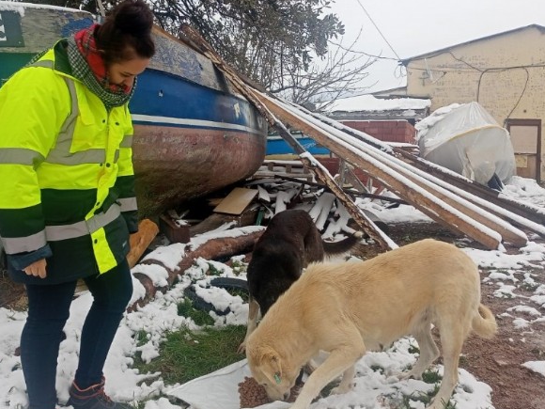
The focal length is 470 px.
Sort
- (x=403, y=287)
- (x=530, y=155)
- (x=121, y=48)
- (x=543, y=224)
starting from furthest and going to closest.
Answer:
(x=530, y=155) > (x=543, y=224) > (x=403, y=287) > (x=121, y=48)

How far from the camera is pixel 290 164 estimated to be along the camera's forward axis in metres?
10.7

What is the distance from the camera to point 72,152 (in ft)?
7.21

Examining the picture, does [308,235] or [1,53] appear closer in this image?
[1,53]

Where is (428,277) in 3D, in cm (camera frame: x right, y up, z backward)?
(97, -46, -305)

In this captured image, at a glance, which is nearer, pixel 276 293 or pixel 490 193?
pixel 276 293

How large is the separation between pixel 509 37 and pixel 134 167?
74.7 feet

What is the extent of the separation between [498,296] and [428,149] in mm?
10760

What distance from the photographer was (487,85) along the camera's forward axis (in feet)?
74.9

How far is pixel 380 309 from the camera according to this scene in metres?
3.01

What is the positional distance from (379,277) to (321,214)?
4.43 meters

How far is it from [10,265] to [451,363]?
2.56m

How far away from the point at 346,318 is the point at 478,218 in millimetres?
4574

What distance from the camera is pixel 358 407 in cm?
289

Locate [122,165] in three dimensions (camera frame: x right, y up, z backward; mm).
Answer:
(-884, 232, -2690)

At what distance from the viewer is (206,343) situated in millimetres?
3742

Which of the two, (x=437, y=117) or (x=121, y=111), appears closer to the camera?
(x=121, y=111)

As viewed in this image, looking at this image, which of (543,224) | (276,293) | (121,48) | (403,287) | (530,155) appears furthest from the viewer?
(530,155)

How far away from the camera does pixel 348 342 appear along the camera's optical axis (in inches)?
111

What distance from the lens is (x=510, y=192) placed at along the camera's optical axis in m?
15.1

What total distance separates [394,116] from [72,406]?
64.5ft

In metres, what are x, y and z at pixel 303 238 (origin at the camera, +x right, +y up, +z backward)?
(0.30, -0.34, -4.68)

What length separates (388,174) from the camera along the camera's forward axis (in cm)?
646
